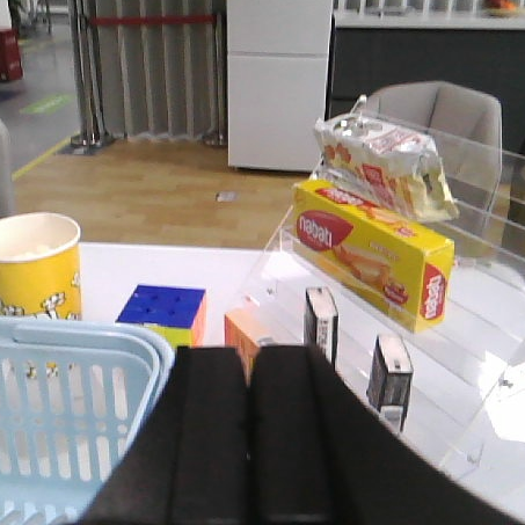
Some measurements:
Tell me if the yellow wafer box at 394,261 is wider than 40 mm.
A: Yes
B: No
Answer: A
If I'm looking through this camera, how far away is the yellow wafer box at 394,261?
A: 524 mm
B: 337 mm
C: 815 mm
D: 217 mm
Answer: A
